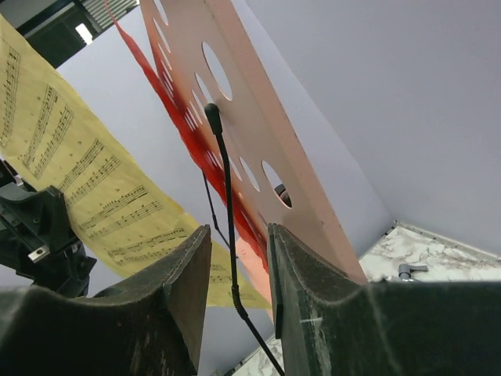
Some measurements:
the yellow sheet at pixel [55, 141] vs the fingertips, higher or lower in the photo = higher
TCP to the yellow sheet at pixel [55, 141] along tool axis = 10.2cm
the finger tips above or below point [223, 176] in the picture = below
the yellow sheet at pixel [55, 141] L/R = left
